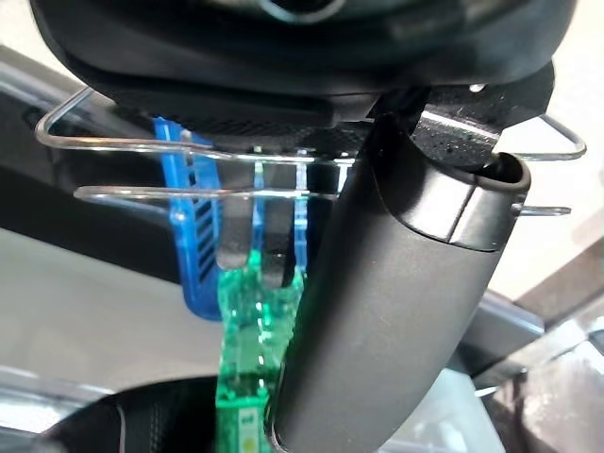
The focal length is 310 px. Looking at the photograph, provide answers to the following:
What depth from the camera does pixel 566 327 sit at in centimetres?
85.6

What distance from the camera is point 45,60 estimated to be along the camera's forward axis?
515mm

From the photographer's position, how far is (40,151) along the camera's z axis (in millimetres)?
498

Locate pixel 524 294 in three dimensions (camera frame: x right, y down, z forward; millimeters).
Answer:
(668, 222, 951)

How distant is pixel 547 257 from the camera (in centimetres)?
86.0

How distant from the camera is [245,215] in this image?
149 mm

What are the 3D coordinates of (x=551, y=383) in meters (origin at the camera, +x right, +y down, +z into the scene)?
(0.755, 0.501, 0.949)

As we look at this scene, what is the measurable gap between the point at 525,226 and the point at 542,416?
24.74 inches

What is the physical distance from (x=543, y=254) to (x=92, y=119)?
1.109 metres

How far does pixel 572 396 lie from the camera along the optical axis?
898mm

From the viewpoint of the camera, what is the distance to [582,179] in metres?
0.721

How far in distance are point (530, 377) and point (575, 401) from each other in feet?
0.402

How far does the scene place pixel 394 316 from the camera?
67mm

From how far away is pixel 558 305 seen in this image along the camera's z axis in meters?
0.871

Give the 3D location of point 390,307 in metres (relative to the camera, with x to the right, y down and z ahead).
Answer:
(0.017, 0.018, 0.067)

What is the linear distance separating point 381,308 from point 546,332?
1086 millimetres

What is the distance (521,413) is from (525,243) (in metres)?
0.593
